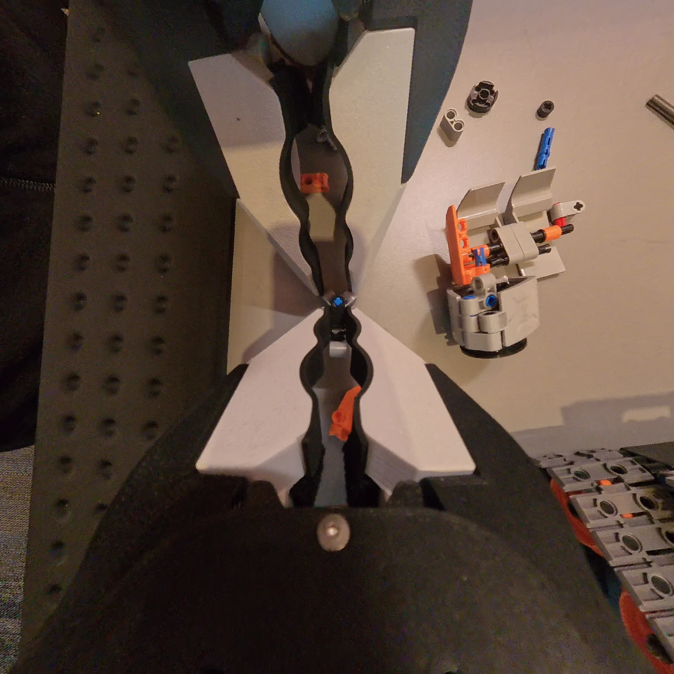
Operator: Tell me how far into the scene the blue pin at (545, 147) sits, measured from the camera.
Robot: Its depth is about 6.4 inches.
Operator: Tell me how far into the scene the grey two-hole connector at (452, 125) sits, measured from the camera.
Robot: Its depth is about 6.4 inches.
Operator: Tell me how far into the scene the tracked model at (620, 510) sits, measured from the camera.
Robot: Its depth is about 4.5 inches.
